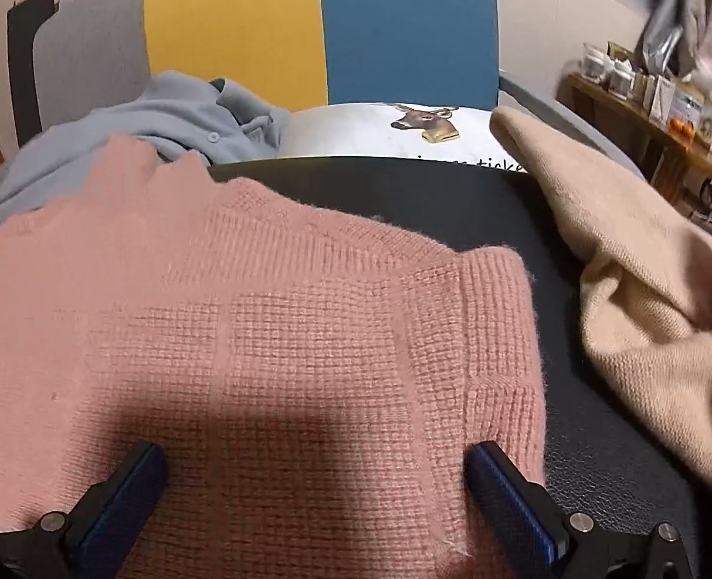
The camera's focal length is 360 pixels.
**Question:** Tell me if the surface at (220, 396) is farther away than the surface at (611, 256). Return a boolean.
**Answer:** false

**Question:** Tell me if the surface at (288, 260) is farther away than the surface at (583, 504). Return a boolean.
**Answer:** true

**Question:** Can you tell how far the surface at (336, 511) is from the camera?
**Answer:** ~8.8 centimeters

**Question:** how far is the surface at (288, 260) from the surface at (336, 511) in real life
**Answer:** ~10.6 centimeters

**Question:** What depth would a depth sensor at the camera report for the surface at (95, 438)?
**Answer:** ~9.8 centimeters

